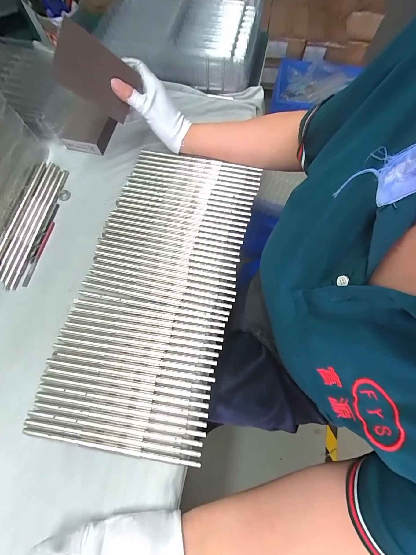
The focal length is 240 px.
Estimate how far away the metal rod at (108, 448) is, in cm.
27.2
